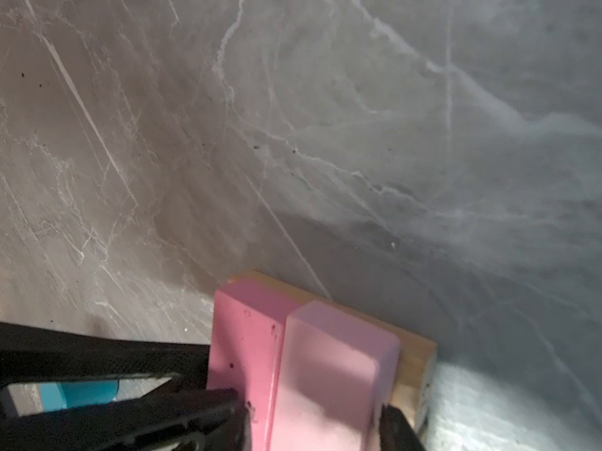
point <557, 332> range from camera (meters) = 0.093
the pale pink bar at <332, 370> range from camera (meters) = 0.099
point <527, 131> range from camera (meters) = 0.091
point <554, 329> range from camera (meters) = 0.093
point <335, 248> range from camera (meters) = 0.129
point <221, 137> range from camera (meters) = 0.156
